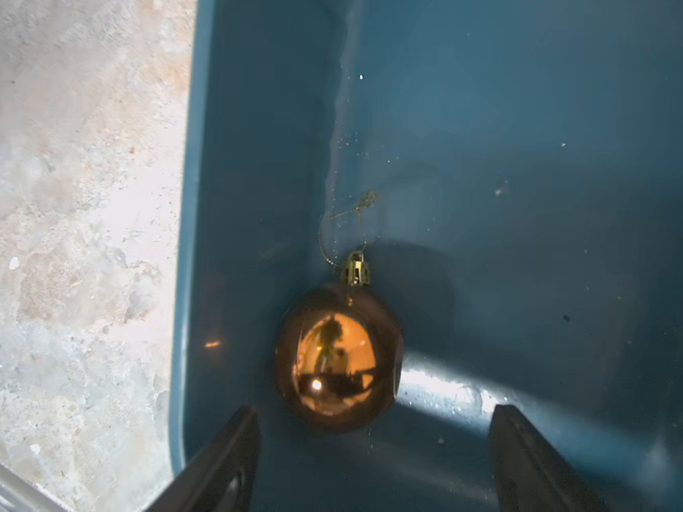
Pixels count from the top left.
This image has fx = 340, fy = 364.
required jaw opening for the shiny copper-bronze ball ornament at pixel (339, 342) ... 47 mm
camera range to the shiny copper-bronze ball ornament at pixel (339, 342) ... 119 mm
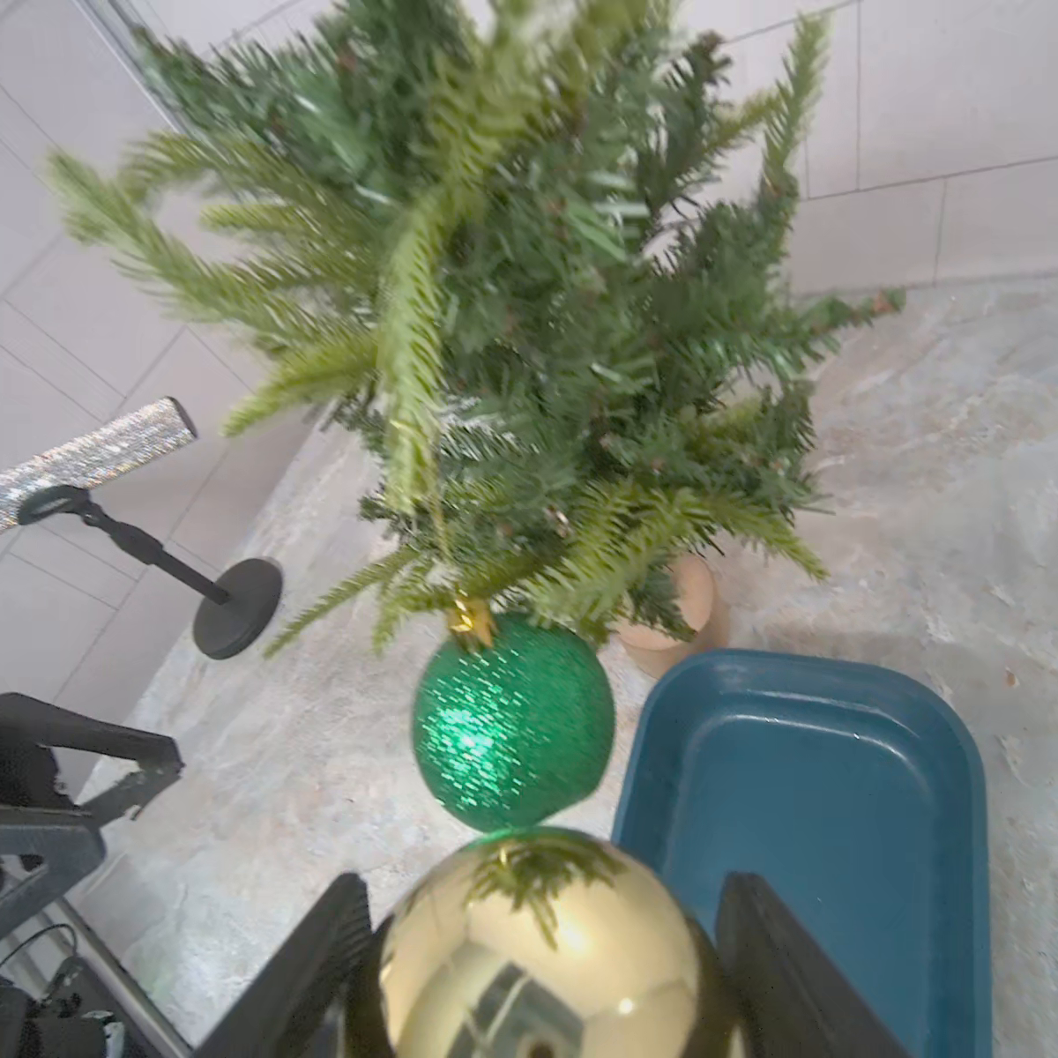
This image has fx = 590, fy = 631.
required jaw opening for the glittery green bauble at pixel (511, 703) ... 53 mm
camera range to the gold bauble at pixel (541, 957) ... 75 mm
